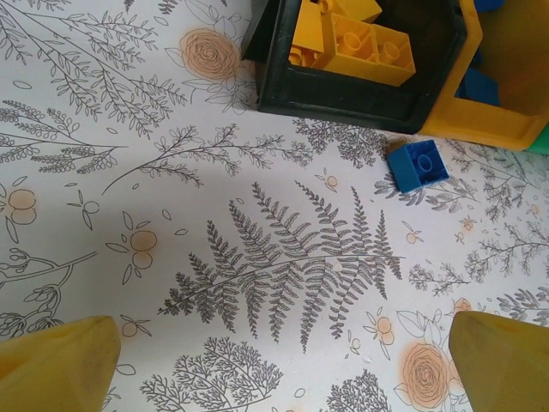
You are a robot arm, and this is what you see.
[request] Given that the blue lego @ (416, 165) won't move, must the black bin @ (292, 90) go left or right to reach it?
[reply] right
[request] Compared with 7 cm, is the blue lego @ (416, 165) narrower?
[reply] Yes.
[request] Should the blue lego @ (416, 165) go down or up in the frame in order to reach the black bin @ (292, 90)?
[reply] up
